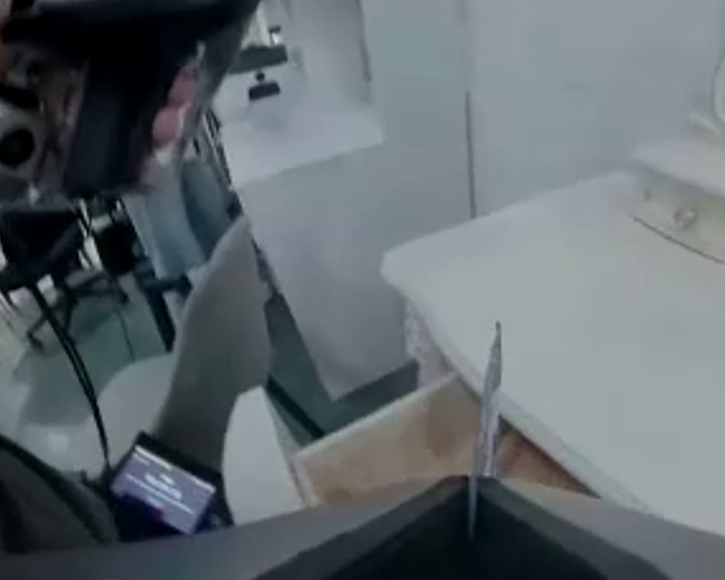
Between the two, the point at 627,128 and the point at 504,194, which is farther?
the point at 504,194

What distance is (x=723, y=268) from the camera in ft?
0.96

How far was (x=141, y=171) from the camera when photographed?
0.535 ft

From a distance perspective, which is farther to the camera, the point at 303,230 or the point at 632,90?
the point at 303,230

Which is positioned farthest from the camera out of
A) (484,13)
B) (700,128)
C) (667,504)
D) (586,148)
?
(484,13)

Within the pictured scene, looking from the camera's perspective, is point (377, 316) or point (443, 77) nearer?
point (443, 77)

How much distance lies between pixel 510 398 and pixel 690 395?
0.440 feet

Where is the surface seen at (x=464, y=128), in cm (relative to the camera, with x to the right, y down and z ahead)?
(25.7, -43.8, 96.4)

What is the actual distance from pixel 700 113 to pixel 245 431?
64.1 centimetres

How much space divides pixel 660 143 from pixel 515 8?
0.48 metres

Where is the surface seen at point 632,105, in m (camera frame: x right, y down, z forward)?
(0.421, -0.309, 0.485)

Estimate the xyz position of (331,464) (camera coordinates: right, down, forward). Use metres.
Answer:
(-0.032, 0.157, 0.342)

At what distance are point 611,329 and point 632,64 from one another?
48.1cm

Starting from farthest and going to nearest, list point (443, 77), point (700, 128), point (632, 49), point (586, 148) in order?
1. point (443, 77)
2. point (586, 148)
3. point (632, 49)
4. point (700, 128)

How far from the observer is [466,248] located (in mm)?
432

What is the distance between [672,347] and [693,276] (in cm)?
12.4

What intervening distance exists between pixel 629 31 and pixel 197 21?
64.0 cm

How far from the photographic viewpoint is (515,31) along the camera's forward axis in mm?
672

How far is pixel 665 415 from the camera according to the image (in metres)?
0.20

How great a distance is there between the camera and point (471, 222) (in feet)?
1.57

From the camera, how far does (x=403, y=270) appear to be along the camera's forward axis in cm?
42.2

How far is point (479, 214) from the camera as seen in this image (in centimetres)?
109.7

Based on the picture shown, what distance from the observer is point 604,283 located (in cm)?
32.6
